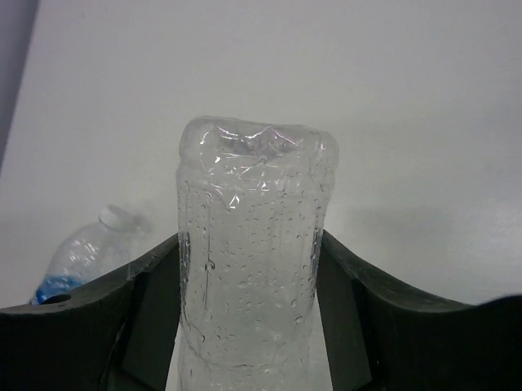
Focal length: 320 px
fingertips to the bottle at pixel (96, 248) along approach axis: 8.9 cm.
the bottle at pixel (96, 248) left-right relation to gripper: Left.
